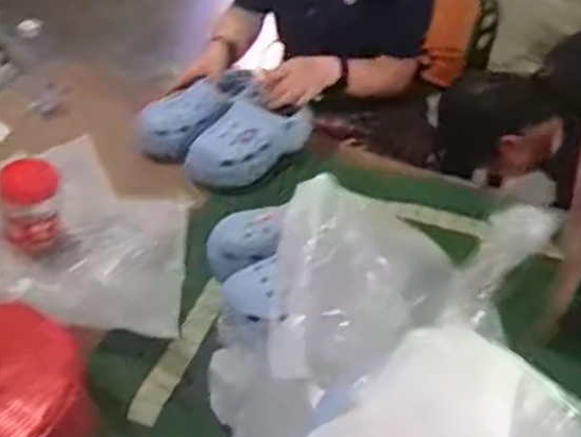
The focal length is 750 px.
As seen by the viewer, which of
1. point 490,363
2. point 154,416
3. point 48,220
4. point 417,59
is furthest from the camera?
point 417,59

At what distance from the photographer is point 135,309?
111.5 cm

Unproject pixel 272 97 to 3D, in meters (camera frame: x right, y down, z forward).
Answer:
(-0.033, -0.227, 1.402)

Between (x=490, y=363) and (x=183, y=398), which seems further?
(x=183, y=398)

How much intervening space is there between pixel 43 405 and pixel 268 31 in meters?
1.081

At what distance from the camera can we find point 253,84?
1.404 metres

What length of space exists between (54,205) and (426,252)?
0.590m

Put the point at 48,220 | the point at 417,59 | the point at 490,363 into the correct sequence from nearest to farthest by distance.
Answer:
the point at 490,363 < the point at 48,220 < the point at 417,59

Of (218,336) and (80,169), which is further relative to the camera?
(80,169)

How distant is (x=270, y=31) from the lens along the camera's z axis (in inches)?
68.24

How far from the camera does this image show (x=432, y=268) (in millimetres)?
1190

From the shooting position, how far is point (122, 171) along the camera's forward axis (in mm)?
1457

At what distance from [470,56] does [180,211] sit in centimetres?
88.8

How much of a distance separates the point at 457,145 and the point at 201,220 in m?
0.617

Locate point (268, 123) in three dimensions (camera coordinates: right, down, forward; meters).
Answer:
(-0.041, -0.176, 1.388)

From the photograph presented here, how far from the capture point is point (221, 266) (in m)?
1.169

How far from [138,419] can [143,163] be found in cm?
58.4

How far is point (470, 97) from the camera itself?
1.522 metres

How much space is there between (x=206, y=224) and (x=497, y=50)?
5.487 ft

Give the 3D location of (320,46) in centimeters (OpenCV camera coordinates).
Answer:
(7.0, -40.6, 175.1)

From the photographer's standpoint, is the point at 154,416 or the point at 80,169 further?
the point at 80,169

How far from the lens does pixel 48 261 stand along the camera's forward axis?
1162 mm

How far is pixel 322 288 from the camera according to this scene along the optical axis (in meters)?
1.010
